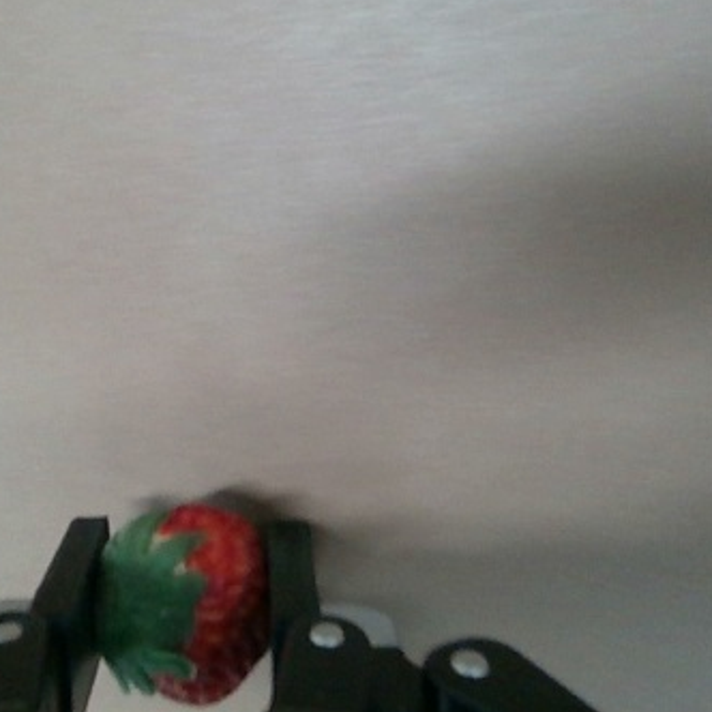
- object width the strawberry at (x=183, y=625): 1.1 inches.
